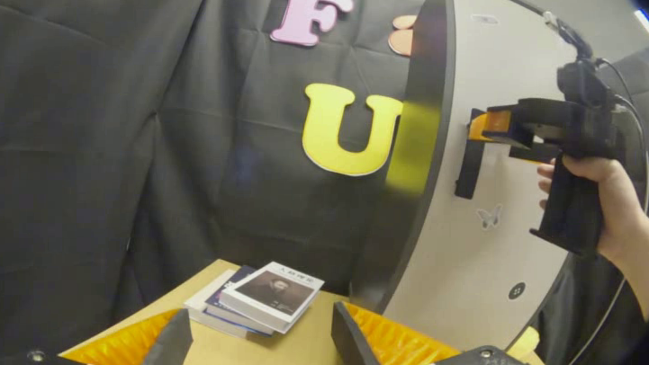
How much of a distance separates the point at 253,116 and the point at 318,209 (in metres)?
0.479

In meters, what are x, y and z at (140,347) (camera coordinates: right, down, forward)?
(-0.076, 0.086, 0.088)

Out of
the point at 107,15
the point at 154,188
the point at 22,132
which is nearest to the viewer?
the point at 22,132

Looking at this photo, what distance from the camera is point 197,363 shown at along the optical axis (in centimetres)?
46.7

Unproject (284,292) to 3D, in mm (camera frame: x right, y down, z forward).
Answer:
(-96, 342, 730)

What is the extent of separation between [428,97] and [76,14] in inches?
39.46

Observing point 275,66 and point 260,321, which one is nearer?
point 260,321

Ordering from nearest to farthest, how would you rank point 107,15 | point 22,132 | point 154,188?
point 22,132
point 107,15
point 154,188

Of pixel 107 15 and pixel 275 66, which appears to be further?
pixel 275 66

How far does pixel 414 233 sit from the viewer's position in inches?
18.72

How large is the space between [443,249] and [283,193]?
2.306 ft

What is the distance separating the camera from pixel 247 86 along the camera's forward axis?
1.076 metres

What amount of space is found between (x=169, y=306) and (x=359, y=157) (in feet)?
2.772

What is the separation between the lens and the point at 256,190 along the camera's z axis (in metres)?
1.062

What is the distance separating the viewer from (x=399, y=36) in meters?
1.202

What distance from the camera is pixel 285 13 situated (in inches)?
43.81

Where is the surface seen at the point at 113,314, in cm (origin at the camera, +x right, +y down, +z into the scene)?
(-86.8, 67.5, 87.5)

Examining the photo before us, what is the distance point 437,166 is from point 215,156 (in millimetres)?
837

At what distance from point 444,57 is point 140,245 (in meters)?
1.290

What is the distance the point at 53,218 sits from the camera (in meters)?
0.575

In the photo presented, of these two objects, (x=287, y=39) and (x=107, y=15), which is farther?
(x=287, y=39)

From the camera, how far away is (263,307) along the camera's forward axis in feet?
1.999

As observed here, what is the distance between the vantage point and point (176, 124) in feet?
3.329
